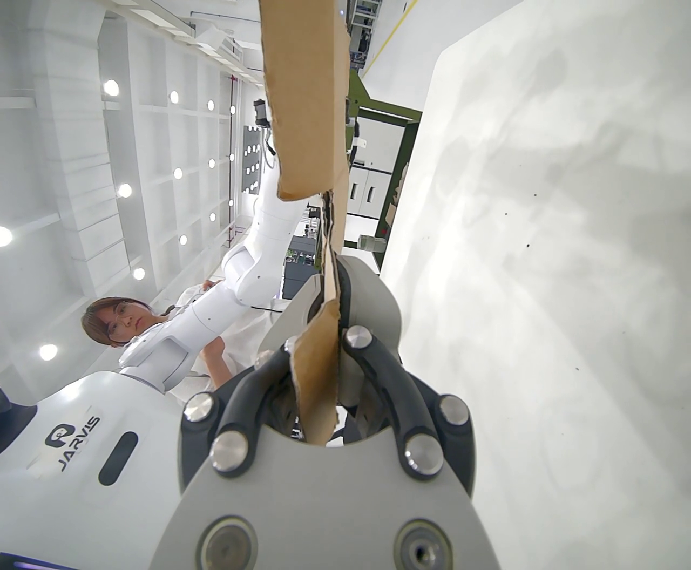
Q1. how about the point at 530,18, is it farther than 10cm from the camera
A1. Yes

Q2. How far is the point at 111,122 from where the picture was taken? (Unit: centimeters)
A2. 370.5cm

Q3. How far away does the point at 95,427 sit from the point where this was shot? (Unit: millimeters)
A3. 313mm

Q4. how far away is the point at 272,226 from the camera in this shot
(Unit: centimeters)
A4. 43.7cm

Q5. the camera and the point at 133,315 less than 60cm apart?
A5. No

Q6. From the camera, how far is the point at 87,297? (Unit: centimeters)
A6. 375.7cm

